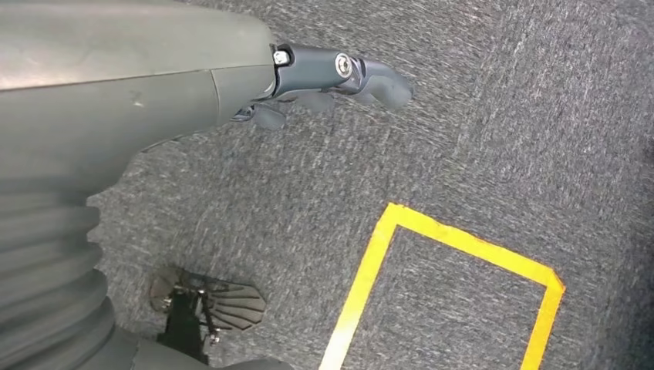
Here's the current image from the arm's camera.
Q1. I need to know if the point at (x=369, y=196) is closer than 0.2 meters to the camera.
A1. no

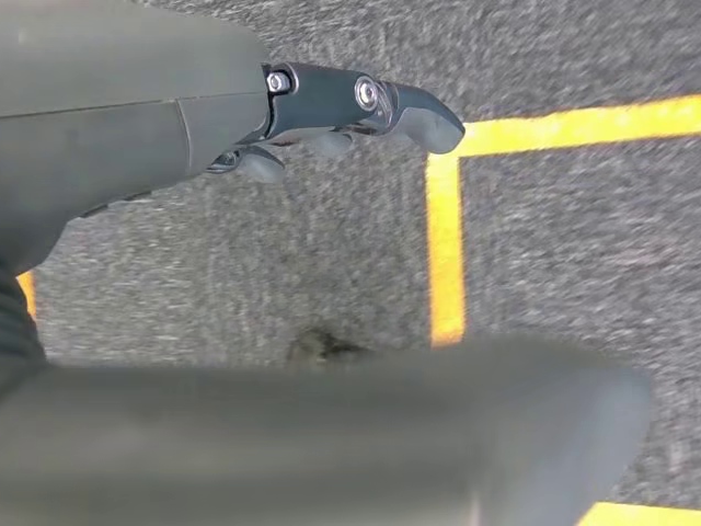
Q2. I need to know if the point at (x=276, y=210) is closer than 0.78 meters to the camera.
A2. yes

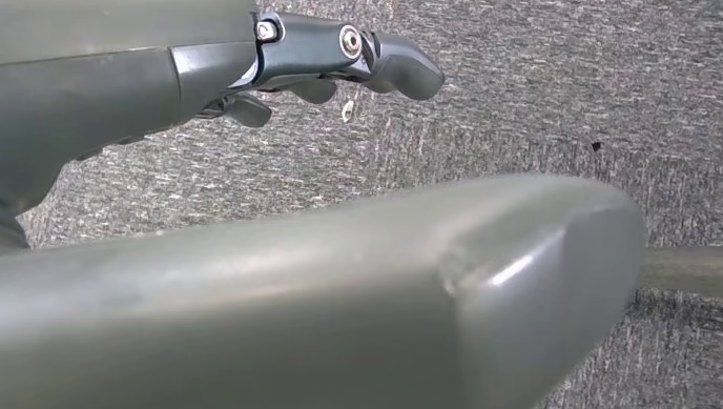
Q3. I need to know if the point at (x=244, y=199) is closer than 0.4 meters to the camera.
A3. no

